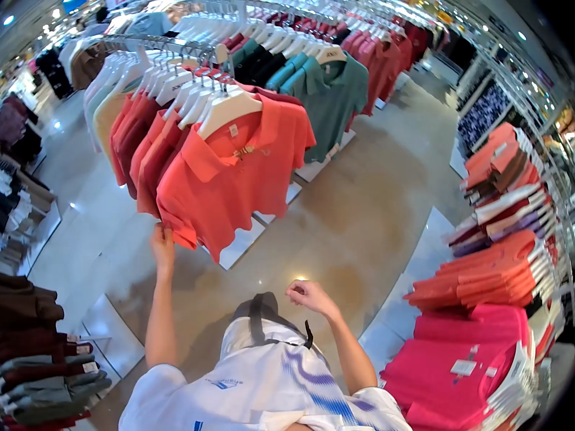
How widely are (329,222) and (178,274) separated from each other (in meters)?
1.176

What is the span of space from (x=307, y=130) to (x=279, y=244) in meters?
1.140

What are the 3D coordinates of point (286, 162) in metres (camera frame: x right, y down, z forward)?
(0.000, -0.156, 0.645)

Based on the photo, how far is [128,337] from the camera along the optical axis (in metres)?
1.164

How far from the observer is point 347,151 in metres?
2.221

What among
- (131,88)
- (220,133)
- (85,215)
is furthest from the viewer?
(85,215)

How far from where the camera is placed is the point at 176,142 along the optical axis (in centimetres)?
37.4

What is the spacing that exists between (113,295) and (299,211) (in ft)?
5.470

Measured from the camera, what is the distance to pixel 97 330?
3.521 ft

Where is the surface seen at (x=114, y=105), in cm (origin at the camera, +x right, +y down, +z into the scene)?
(-53.1, -35.4, 46.8)

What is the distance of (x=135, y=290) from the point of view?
52.78 inches

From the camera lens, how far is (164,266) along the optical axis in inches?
16.34

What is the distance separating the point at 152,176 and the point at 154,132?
9.7cm

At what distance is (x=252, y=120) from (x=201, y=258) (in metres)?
1.201

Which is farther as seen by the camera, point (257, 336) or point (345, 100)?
point (345, 100)

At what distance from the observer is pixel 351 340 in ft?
1.377

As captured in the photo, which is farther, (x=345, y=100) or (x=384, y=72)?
(x=384, y=72)

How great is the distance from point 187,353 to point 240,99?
1.544 m

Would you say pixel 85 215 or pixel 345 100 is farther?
pixel 85 215

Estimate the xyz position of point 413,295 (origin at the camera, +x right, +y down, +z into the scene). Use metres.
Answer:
(0.656, 0.404, 0.945)

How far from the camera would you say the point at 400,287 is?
1590 millimetres

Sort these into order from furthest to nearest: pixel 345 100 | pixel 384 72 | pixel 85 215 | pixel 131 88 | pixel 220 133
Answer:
pixel 85 215 > pixel 384 72 > pixel 345 100 > pixel 131 88 > pixel 220 133

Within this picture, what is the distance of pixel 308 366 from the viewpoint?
1.218ft
